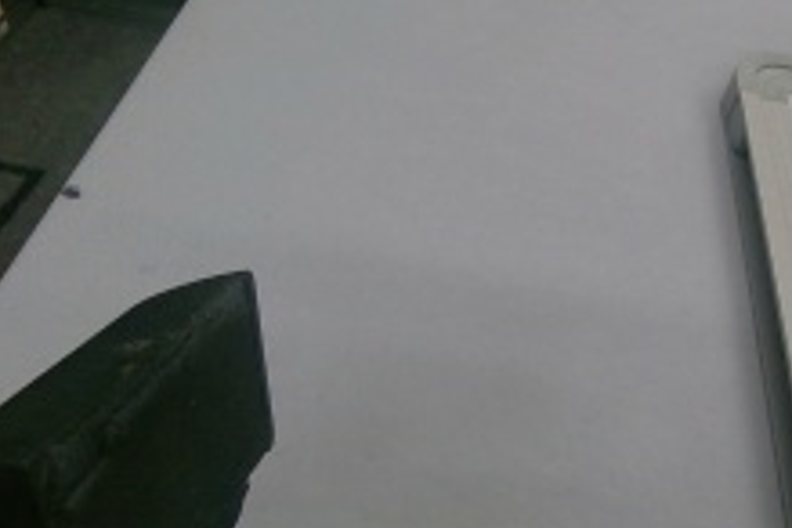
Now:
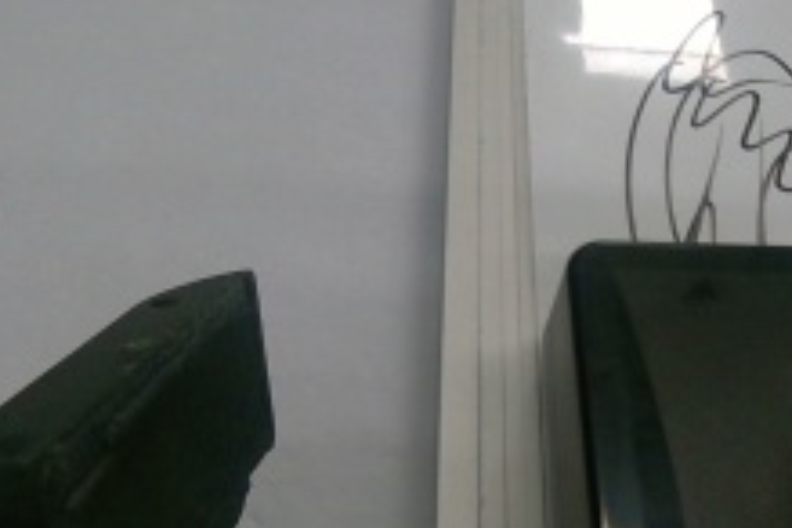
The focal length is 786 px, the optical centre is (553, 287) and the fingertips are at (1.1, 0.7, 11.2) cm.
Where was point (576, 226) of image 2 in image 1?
out of view
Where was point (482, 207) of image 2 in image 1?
out of view
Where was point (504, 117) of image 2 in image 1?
out of view
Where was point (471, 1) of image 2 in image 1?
[774, 198]
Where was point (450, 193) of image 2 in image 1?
out of view
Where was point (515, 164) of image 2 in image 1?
out of view
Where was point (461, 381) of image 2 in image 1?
out of view
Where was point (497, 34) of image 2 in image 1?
out of view
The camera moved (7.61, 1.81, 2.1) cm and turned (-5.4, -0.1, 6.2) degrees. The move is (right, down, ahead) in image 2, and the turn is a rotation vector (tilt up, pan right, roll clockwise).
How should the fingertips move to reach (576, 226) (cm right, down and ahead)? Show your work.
In image 1: out of view, so can't triangulate
Depth by eye ≈ 15.8 cm
Right of the camera = (x - centre x) * depth / focal length = (576 - 553) * 15.8 / 786 = 0.5 cm
Down from the camera = (y - centre y) * depth / focal length = (226 - 287) * 15.8 / 786 = -1.2 cm
From the fingertips = (right, down, depth) - fingertips = (0.5, -1.2, 15.8) - (1.1, 0.7, 11.2) = (-0.6, -1.9, 4.6) cm
Would the fingertips close on that exact spot? no
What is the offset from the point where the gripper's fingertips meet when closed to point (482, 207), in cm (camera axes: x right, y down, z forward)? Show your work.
In image 1: out of view, so can't triangulate
Depth by eye ≈ 15.3 cm
Right of the camera = (x - centre x) * depth / focal length = (482 - 553) * 15.3 / 786 = -1.4 cm
Down from the camera = (y - centre y) * depth / focal length = (207 - 287) * 15.3 / 786 = -1.6 cm
From the fingertips = (right, down, depth) - fingertips = (-1.4, -1.6, 15.3) - (1.1, 0.7, 11.2) = (-2.5, -2.3, 4.1) cm
Would the fingertips close on that exact spot? no
